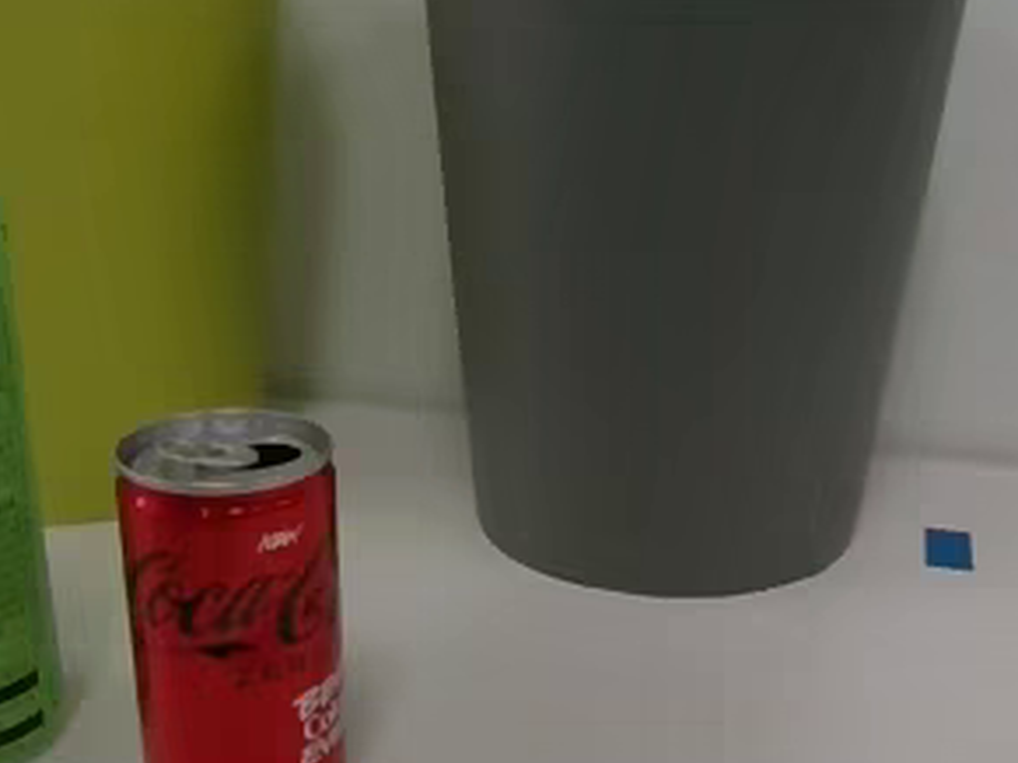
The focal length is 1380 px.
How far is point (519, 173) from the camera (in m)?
0.46
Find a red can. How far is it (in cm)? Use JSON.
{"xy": [232, 558], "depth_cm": 32.5}
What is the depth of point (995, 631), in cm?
50.5
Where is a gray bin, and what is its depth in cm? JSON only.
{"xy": [680, 246], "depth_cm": 45.5}
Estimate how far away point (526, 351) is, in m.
0.49
